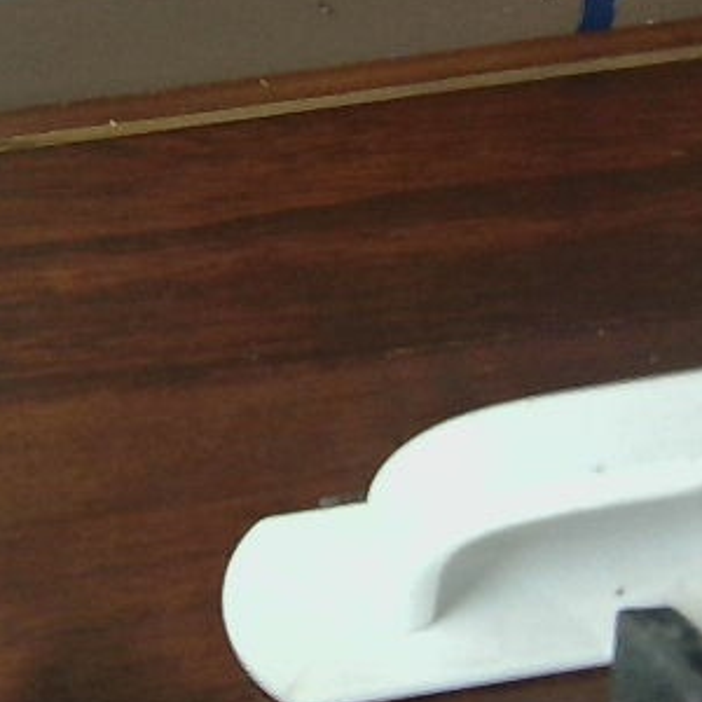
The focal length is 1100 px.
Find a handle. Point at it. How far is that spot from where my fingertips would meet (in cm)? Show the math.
Where the fingertips would meet: pixel (282, 604), depth ≈ 15.9 cm
Handle: pixel (609, 530), depth ≈ 15.5 cm
Forward = object depth - fingertip depth = 15.5 - 15.9 = -0.4 cm
Right of the fingertips ≈ 4.6 cm
Down from the fingertips ≈ -1.1 cm
Total distance = √(forward² + right² + down²) = √((-0.4)² + 4.6² + (-1.1)²) = 4.7 cm
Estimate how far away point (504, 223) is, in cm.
24.3
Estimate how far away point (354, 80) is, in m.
0.28
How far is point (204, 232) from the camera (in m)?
0.25
